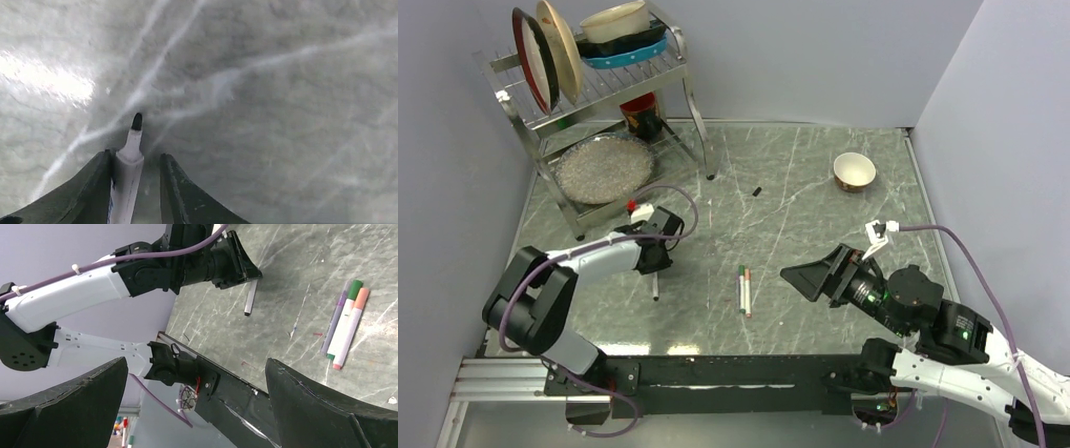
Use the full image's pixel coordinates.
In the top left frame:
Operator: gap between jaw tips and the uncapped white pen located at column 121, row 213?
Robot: 3.0 centimetres
